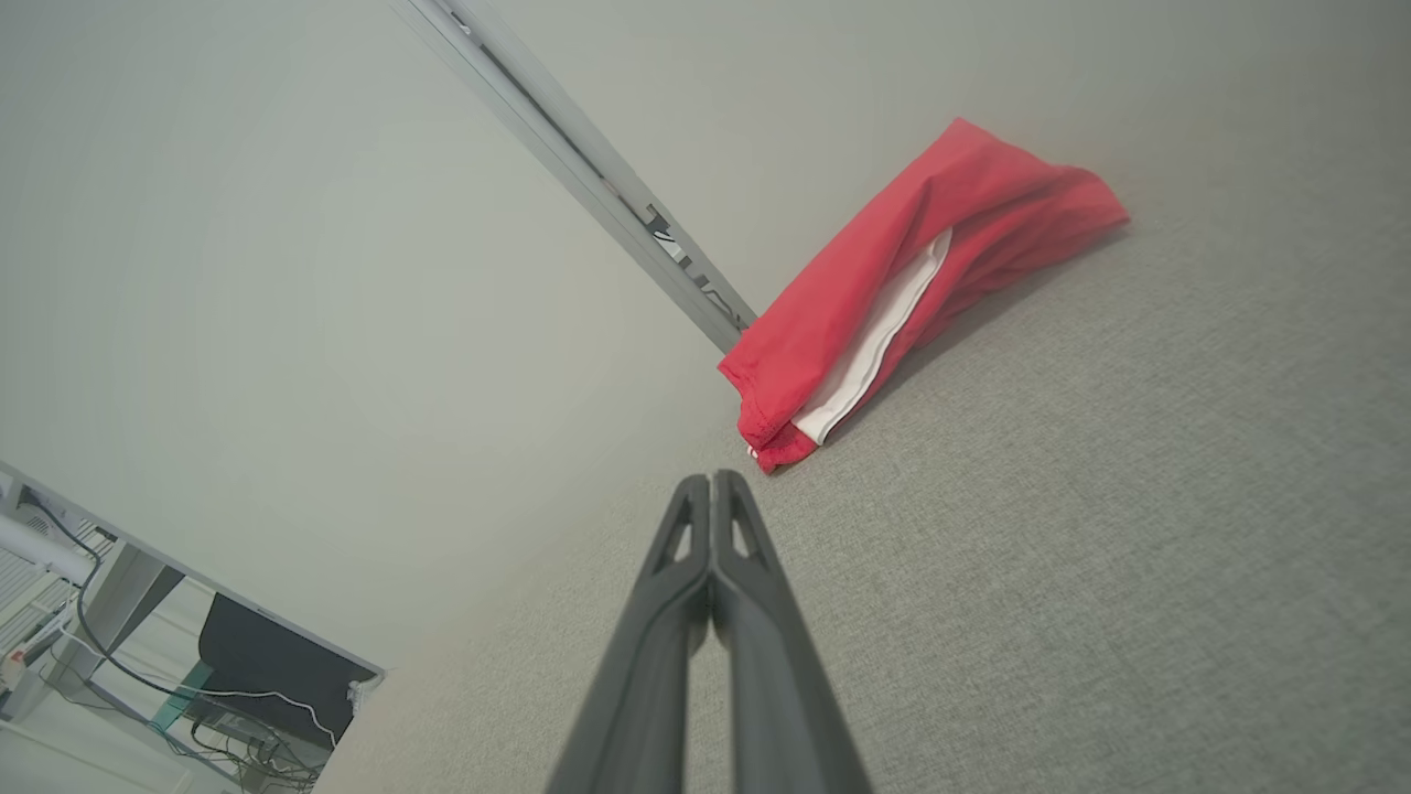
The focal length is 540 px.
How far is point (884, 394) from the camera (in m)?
0.297
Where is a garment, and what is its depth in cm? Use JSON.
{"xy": [904, 287], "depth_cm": 28.8}
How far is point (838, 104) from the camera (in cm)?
60.4
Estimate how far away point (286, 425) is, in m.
0.802
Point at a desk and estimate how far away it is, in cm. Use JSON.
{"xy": [912, 618], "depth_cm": 20.0}
